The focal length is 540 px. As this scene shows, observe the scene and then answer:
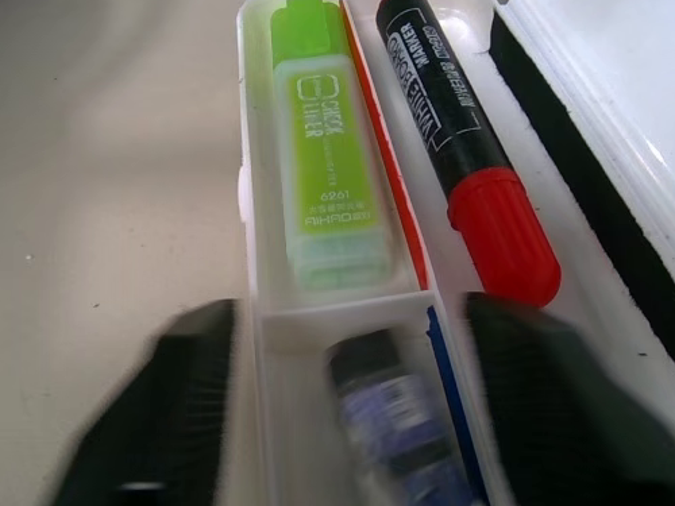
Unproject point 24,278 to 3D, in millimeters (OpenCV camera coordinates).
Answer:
(-89, 7, 146)

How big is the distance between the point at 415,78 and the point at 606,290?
0.250 feet

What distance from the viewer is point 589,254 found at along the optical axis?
0.137 metres

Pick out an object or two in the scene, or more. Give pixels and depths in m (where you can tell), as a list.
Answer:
- pencil case [245,194]
- red marker [463,139]: 0.136 m
- lid [641,92]: 0.133 m

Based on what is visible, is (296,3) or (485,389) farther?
(296,3)

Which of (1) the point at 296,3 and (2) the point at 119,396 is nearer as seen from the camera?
(2) the point at 119,396

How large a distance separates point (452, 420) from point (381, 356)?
0.74 inches

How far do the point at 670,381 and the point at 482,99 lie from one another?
0.328 feet

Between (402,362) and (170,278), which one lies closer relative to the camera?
(402,362)

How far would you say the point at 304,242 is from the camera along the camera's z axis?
0.122 metres

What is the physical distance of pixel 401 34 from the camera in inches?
6.52

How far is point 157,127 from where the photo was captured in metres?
0.181

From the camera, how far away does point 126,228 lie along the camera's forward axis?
155 millimetres

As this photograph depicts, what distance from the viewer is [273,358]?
0.123 m

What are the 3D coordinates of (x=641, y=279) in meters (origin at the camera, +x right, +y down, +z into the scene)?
(0.069, 0.006, 0.125)

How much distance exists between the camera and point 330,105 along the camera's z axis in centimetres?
14.8

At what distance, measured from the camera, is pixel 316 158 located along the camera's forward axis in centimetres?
13.6

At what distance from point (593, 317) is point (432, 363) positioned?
0.041 meters
